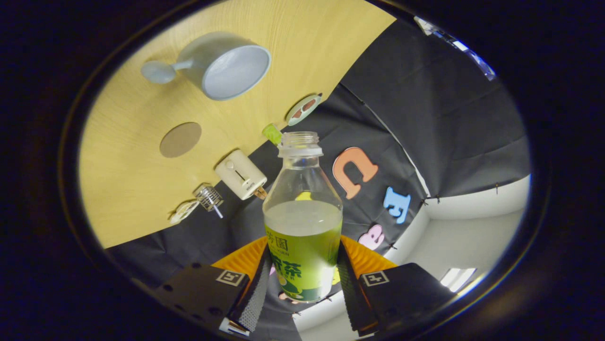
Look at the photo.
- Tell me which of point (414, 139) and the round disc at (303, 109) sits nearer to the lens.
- The round disc at (303, 109)
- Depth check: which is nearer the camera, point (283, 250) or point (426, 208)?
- Point (283, 250)
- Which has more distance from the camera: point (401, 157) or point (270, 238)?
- Point (401, 157)
